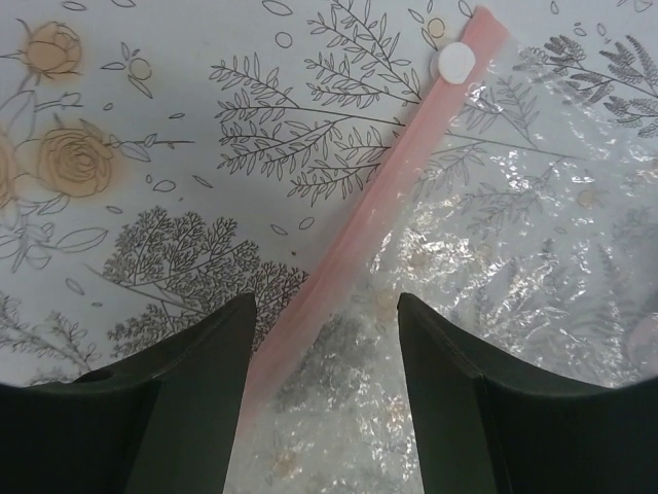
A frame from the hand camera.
Q: Depth estimate for the surface at x=361, y=336, please. (in inches)
A: 7.6 inches
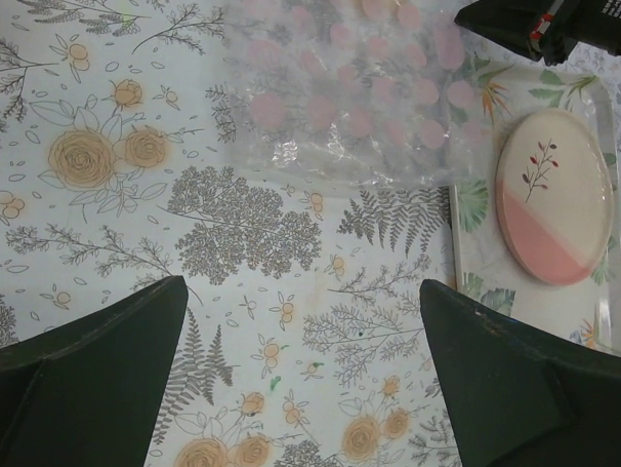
Q: Depth estimate for the surface at x=161, y=206, please. (in inches)
A: 11.4 inches
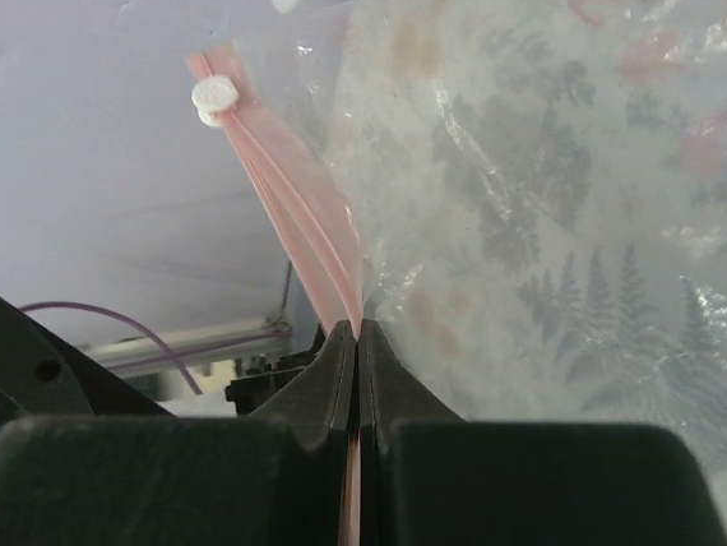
Q: Depth estimate for the surface at x=202, y=162, please. (in inches)
A: 23.6 inches
